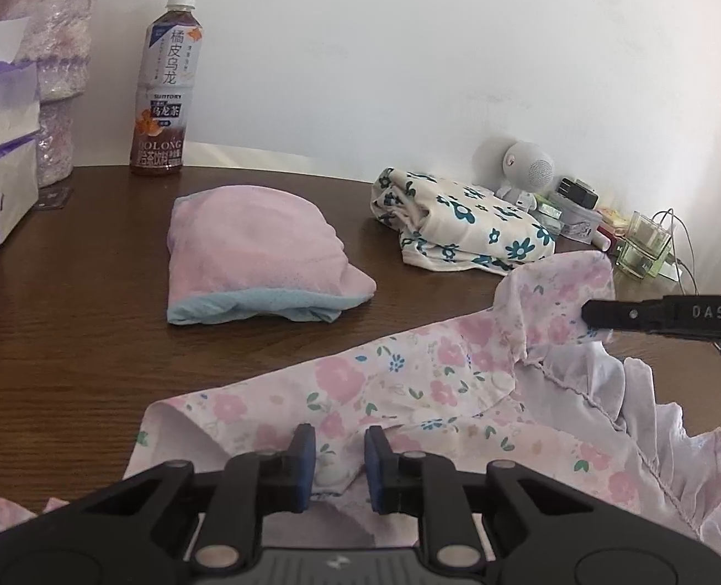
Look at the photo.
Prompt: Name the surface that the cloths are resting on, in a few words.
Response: A dark brown wooden table

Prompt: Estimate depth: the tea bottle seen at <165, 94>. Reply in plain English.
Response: From the viewpoint of this photo, the tea bottle seen at <165, 94> is 35.6 centimetres away.

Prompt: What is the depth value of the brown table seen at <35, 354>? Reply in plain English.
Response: The camera sees the brown table seen at <35, 354> at a depth of 15.8 centimetres.

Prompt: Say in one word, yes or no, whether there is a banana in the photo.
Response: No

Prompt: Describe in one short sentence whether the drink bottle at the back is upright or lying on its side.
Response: The drink bottle is standing upright.

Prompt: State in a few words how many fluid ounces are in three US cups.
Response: 24 fluid ounces

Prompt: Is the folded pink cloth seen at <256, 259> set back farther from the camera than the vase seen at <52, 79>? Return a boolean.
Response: False

